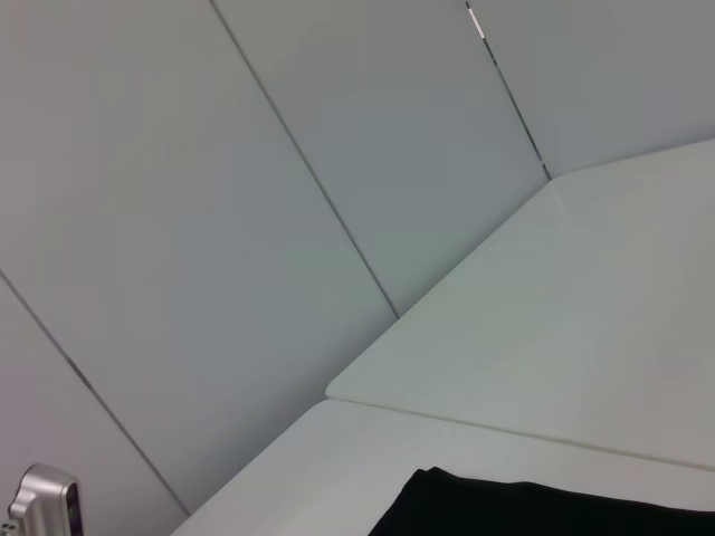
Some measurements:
- Straight-line distance, pixel (x=272, y=265) to pixel (x=378, y=257)?
A: 17.2cm
B: 10.7cm
- A
- Straight-line distance, pixel (x=498, y=120) to pixel (x=432, y=103)?
A: 27.3cm
B: 13.3cm
- B
- Straight-line distance, pixel (x=497, y=493) to pixel (x=385, y=293)?
A: 9.8cm
B: 29.4cm
C: 16.9cm
D: 51.0cm
- D
- Tell me how far into the scene pixel (x=378, y=257) sits, measured from the camera.
A: 33.5cm
B: 58.2cm
C: 101.0cm
D: 19.3cm
- C
- Pixel (x=432, y=103) and pixel (x=497, y=493): which of them is farther from the lens?
A: pixel (x=432, y=103)
B: pixel (x=497, y=493)
- A
- Which sits further from the lens, pixel (x=114, y=325) or pixel (x=385, y=293)?
A: pixel (x=114, y=325)
B: pixel (x=385, y=293)
- B
- What depth would a depth sensor at the camera report for pixel (x=498, y=120)?
A: 219.1cm
B: 428.4cm
C: 112.0cm
- C
- Let me know the depth of pixel (x=272, y=265).
A: 92.3cm
B: 200.6cm
- A
